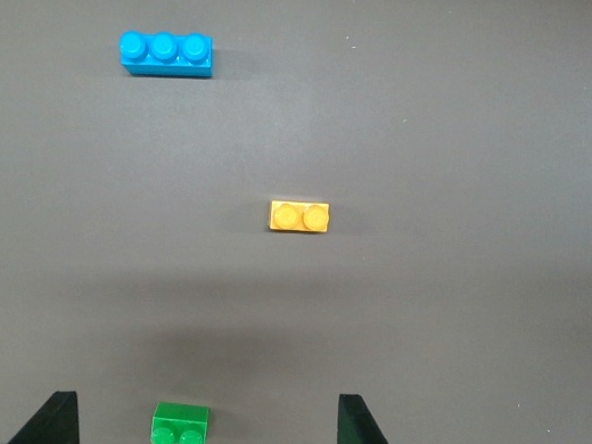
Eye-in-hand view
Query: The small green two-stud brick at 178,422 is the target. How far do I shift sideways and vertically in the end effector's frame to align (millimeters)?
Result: In the tool frame, pointing the fingers straight at the small green two-stud brick at 178,422 calls for a shift of 58 mm left and 178 mm down.
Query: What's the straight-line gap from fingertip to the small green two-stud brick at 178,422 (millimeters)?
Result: Around 372 mm to the small green two-stud brick at 178,422.
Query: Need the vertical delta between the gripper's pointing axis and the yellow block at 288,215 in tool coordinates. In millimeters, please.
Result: Moving 58 mm up aligns it.
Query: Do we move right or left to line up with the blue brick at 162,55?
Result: Left, as far as I can tell.
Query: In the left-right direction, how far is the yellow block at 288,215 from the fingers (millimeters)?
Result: About 64 mm right, I think.
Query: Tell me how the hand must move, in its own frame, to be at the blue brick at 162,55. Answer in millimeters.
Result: In the end effector's frame, the offset from the fingertips to the blue brick at 162,55 is 68 mm left, 222 mm up and 306 mm forward.
